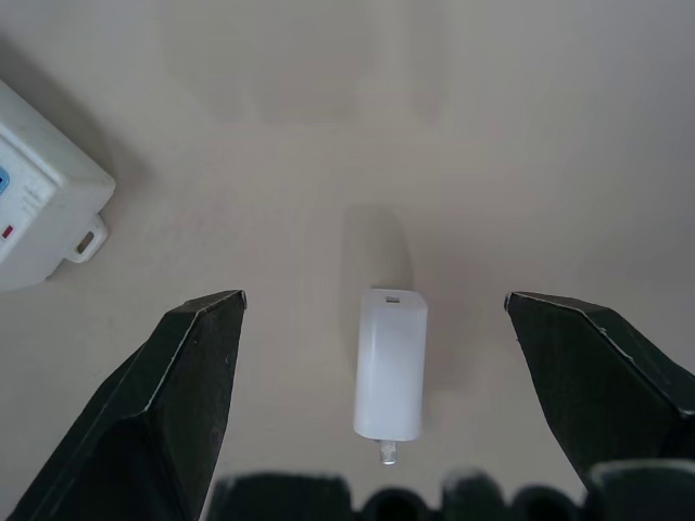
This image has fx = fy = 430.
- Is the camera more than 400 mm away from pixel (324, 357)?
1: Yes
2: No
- 2: No
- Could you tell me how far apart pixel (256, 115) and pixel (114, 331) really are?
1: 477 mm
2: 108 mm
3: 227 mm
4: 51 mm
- 2: 108 mm
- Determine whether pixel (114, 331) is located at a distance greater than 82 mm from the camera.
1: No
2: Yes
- 2: Yes
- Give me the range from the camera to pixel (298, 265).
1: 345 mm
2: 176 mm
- 2: 176 mm
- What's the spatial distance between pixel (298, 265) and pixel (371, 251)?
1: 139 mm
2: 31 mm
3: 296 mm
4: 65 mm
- 2: 31 mm
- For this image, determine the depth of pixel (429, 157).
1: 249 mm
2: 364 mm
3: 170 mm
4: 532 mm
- 3: 170 mm
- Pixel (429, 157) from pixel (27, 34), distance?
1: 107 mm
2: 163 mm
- 2: 163 mm
